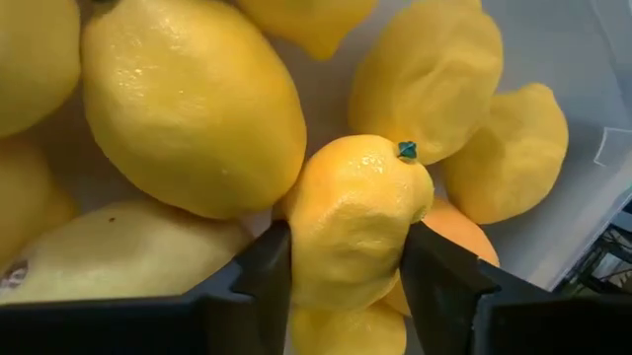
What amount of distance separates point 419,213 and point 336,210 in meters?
0.03

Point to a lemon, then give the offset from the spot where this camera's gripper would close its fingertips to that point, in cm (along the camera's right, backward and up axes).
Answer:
[355,222], offset (-0.1, 2.1, 0.6)

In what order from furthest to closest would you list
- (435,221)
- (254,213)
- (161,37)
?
(435,221)
(254,213)
(161,37)

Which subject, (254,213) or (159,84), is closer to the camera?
(159,84)

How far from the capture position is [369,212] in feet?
0.29

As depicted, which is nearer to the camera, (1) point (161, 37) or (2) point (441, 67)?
(1) point (161, 37)

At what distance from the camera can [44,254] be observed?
0.260 ft

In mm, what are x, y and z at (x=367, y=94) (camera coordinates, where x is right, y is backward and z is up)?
(16, -114, 30)

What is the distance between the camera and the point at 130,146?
0.07 m

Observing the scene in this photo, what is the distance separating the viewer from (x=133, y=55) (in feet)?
0.23

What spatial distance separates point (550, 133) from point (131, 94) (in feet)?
0.52

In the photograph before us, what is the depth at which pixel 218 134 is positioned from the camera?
7.7 cm

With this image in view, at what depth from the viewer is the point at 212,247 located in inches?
3.60

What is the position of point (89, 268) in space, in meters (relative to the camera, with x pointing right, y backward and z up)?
(-0.057, -0.078, -0.022)

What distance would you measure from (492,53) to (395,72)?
0.113 ft

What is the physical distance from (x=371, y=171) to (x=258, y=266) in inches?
1.66

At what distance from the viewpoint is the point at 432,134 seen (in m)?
0.11

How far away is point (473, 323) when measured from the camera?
6.4 cm
